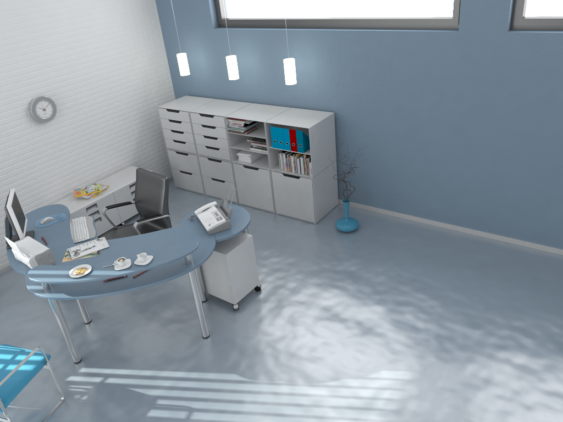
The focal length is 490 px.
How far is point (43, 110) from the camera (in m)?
5.233
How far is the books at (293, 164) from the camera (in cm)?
541.3
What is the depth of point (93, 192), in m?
5.714
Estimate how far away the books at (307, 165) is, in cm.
534.1
